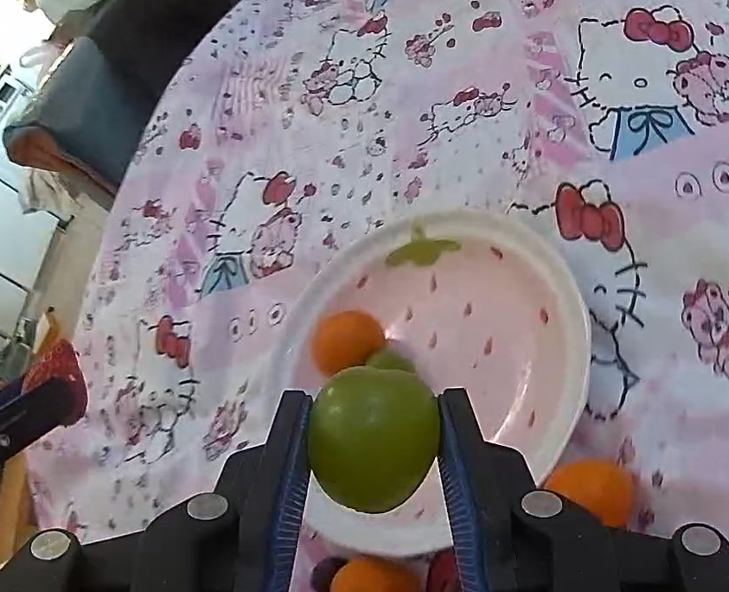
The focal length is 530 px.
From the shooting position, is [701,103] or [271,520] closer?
[271,520]

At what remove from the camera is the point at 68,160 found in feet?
1.801

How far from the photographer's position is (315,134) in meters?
0.462

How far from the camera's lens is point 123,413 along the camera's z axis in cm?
42.1

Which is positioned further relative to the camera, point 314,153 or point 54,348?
point 314,153

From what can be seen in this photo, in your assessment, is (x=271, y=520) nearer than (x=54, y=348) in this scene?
Yes

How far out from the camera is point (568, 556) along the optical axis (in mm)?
64

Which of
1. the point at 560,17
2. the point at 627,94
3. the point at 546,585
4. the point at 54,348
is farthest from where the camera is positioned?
the point at 560,17

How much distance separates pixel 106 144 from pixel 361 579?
1.875 ft

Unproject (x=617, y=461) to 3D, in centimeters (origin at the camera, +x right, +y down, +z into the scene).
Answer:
(11.1, 7.4, 21.0)

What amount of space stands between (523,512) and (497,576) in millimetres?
13

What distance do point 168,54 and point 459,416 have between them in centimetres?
77.9

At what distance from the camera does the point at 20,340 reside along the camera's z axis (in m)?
2.088

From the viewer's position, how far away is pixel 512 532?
74mm

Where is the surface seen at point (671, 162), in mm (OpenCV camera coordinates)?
(164, -70, 244)

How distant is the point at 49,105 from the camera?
525 mm

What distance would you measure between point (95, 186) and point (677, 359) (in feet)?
2.060

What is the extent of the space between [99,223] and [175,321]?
2.107 meters

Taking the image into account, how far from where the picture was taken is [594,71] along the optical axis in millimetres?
306

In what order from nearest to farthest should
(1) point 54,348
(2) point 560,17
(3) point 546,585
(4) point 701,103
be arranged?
(3) point 546,585, (1) point 54,348, (4) point 701,103, (2) point 560,17

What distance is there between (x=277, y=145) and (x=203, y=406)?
247 millimetres

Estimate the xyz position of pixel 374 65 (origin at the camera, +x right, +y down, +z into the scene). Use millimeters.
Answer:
(9, -214, 463)

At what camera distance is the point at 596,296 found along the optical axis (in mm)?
253
